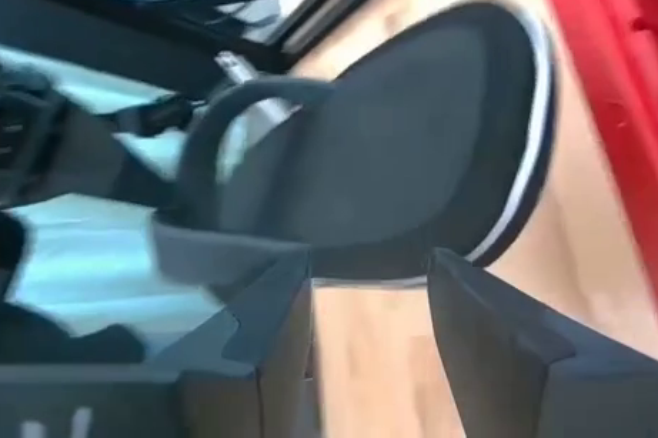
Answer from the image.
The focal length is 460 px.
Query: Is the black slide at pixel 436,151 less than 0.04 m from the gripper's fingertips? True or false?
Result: false
